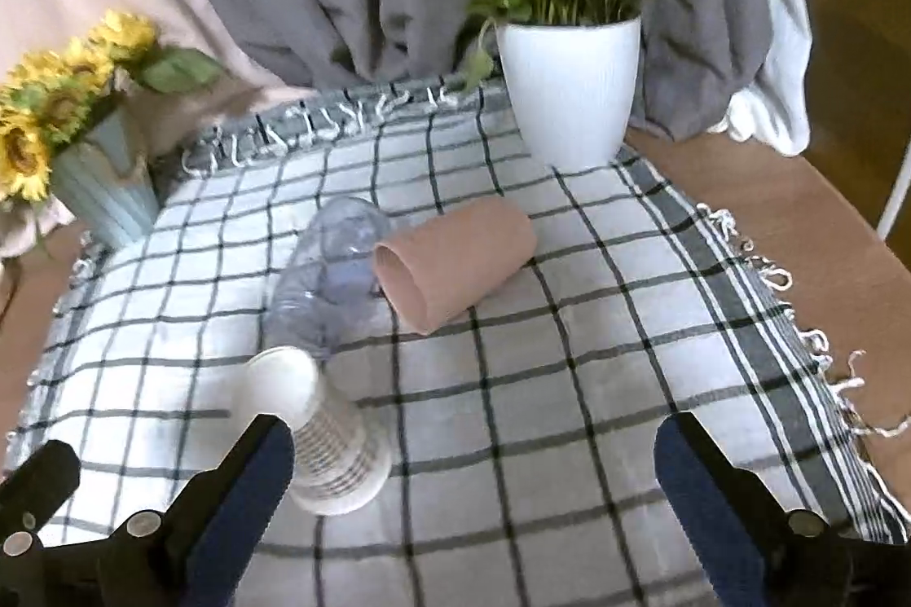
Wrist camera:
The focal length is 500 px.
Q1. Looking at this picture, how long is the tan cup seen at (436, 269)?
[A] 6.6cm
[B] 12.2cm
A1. [B] 12.2cm

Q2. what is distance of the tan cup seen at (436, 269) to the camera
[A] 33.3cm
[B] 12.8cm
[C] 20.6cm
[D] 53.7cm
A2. [A] 33.3cm

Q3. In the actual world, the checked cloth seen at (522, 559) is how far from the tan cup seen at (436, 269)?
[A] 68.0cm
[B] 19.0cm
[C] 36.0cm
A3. [B] 19.0cm

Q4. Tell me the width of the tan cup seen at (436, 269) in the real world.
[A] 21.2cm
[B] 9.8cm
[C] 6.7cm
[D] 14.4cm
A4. [C] 6.7cm

